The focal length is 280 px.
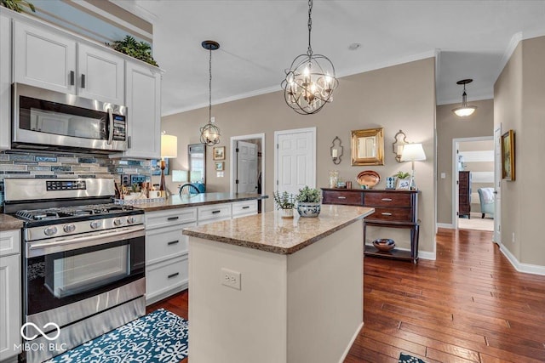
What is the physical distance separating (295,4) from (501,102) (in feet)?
12.9

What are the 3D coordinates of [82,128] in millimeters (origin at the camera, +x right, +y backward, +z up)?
(-1628, -2354, 452)

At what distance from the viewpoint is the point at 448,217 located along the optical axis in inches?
253

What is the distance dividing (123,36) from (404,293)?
399cm

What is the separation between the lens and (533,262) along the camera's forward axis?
345cm

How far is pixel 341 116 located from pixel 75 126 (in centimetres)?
381

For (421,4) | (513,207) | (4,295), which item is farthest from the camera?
(513,207)

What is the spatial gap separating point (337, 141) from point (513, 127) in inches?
95.6

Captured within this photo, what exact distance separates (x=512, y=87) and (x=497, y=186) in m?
1.80

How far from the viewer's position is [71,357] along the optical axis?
1.84 metres

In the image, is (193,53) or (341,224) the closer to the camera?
(341,224)

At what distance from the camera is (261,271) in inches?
49.6

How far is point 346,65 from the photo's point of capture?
4.47 m

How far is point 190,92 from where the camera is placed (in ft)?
19.3

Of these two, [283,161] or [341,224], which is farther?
[283,161]

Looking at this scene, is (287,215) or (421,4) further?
(421,4)

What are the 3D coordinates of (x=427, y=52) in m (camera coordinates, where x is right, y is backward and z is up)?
(2.21, -3.94, 1.85)

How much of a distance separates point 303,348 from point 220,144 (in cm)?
553

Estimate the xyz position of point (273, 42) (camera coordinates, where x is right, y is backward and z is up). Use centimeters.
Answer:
(2, -374, 189)

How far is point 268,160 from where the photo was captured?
5707mm

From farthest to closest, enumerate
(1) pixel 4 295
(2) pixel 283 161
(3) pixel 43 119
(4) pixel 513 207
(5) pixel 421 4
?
1. (2) pixel 283 161
2. (4) pixel 513 207
3. (5) pixel 421 4
4. (3) pixel 43 119
5. (1) pixel 4 295

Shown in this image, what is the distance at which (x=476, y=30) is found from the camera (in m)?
3.38

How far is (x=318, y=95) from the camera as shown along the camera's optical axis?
2.43 meters
